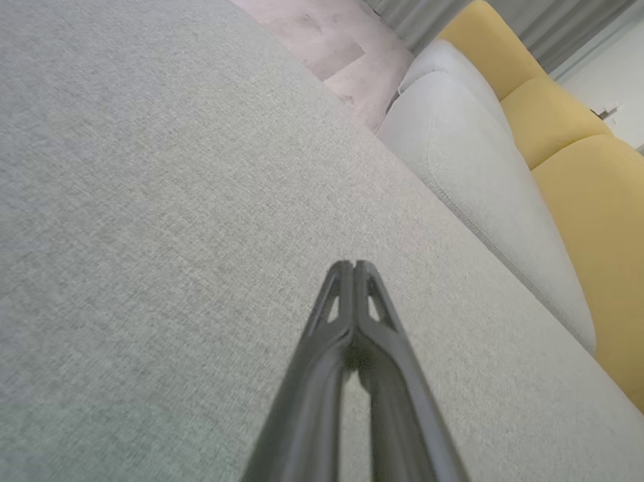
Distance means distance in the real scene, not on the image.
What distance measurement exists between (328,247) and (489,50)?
9.192ft

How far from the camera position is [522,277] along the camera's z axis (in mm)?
647

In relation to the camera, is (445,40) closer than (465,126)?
No

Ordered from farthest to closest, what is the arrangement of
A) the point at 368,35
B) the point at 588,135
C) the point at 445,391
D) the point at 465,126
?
the point at 368,35 → the point at 588,135 → the point at 465,126 → the point at 445,391

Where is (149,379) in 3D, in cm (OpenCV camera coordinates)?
(-6.3, 5.1, 14.1)

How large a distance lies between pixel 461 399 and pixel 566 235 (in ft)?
3.581

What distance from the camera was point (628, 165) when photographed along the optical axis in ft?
3.686

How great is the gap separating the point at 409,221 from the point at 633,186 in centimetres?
109.8

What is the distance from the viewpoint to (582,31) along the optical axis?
2914mm

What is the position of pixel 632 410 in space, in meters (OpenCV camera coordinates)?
(0.431, 0.236, 0.477)

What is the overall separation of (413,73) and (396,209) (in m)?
1.762

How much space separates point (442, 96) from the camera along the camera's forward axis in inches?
42.19

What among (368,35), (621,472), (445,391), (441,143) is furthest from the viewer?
(368,35)

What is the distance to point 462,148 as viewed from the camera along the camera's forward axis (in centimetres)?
75.8

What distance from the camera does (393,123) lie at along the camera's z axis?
1.043m

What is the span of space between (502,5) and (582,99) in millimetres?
1250

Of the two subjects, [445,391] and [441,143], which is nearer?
[445,391]

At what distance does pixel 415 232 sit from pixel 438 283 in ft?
0.169

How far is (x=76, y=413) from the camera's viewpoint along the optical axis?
124 millimetres

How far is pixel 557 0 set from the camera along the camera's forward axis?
285.8 cm

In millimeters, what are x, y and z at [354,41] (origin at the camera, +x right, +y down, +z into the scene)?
(191, -1161, 2187)

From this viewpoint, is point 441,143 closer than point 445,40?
Yes

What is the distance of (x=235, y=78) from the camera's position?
29.3cm
